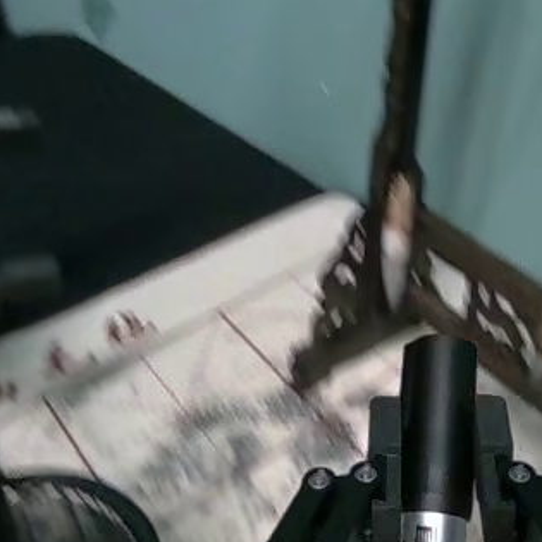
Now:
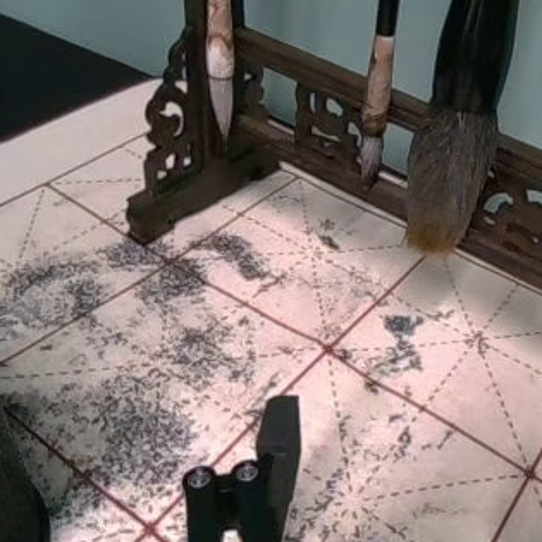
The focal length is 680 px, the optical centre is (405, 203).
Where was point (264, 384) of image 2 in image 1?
out of view
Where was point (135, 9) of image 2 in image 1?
[316, 126]
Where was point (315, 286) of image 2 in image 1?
hidden
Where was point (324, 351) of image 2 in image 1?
out of view
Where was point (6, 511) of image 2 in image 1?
out of view
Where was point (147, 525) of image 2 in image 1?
out of view
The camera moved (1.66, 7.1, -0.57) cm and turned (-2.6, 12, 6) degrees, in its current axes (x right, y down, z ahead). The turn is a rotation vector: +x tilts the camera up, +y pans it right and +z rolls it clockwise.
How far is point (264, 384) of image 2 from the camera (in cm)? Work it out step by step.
Match in image 1: out of view, so can't triangulate
Estimated depth ~ 28.0 cm
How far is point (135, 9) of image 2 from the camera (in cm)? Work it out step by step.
Match in image 1: (316, 126)
Lens distortion: small
With the camera's turn undone = (316, 126) rotated by (2.6, -12, -6) degrees = (154, 108)
Parallax in y = 108 - 9 = 99 px
Pixels from centre = 108 - 203 = -95 px
Depth = (focal length * move down - pixels from centre * move ahead) / parallax = (680 * 7.1 - (-95) * (-0.57)) / 99 = (4828 - 54.15) / 99 = 4773.85 / 99 = 48.2 cm
